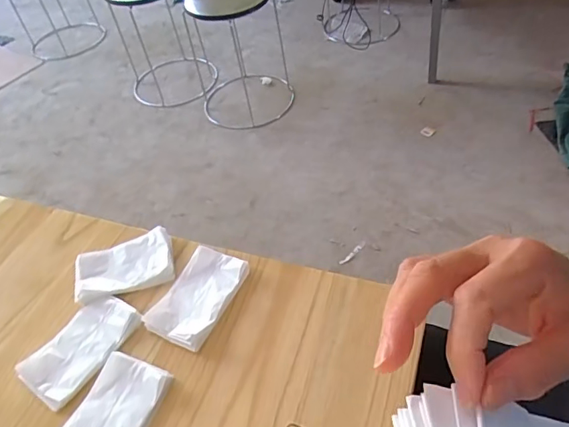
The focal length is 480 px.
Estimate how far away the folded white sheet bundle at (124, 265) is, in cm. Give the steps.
Edge pixels: (74, 276), (172, 252)
Actual size ≈ 14.3 cm
Size in the image = √((172 − 74)² + (276 − 252)²) = 101 px
Depth = focal length × actual size ÷ size in the image = 480 × 14.3 ÷ 101 = 68.0 cm
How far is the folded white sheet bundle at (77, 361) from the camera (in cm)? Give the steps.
Edge pixels: (33, 393), (125, 302)
Actual size ≈ 15.9 cm
Size in the image = √((125 − 33)² + (393 − 302)²) = 129 px
Depth = focal length × actual size ÷ size in the image = 480 × 15.9 ÷ 129 = 59.2 cm
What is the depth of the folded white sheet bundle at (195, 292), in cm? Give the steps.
Edge pixels: (223, 253), (166, 340)
Actual size ≈ 13.7 cm
Size in the image = √((223 − 166)² + (340 − 253)²) = 104 px
Depth = focal length × actual size ÷ size in the image = 480 × 13.7 ÷ 104 = 63.2 cm
